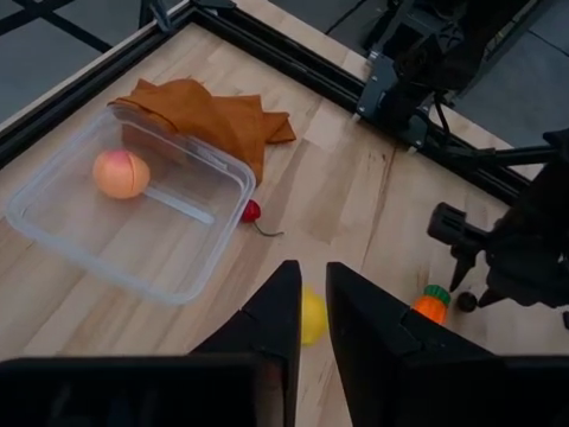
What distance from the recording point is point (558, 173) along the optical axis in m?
0.351

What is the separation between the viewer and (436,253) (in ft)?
1.732

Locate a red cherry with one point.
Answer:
(250, 212)

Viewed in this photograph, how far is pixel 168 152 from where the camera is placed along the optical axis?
425 mm

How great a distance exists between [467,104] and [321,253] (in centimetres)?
258.8

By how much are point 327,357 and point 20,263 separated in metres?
0.299

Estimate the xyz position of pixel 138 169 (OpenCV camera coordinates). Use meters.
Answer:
(-0.144, -0.044, 0.376)

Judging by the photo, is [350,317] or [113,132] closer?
[350,317]

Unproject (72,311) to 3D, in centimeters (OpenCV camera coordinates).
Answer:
(-18.3, 8.5, 32.6)

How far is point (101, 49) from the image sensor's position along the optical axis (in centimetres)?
175.9

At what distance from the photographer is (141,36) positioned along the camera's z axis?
1.749 ft

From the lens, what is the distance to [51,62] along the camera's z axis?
1.608m

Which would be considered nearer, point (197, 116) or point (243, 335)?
point (243, 335)

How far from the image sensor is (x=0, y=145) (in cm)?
37.7

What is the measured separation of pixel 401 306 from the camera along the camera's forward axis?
0.077 m

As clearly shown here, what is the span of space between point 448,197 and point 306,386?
389 millimetres

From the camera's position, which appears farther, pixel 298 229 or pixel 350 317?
pixel 298 229

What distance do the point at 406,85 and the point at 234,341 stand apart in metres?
0.600
